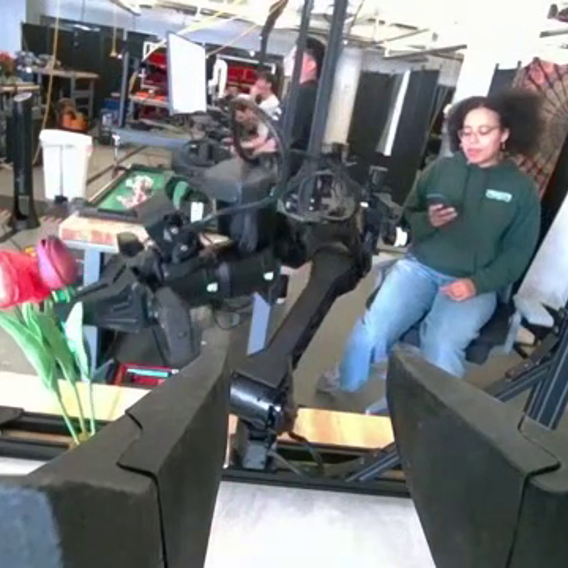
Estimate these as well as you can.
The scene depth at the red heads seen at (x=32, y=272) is 42.5 centimeters.
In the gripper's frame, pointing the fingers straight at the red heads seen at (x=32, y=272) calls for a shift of 20.8 centimeters to the left and 7.7 centimeters down.
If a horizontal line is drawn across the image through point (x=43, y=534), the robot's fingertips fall above it.
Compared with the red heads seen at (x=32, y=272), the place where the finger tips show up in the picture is lower.
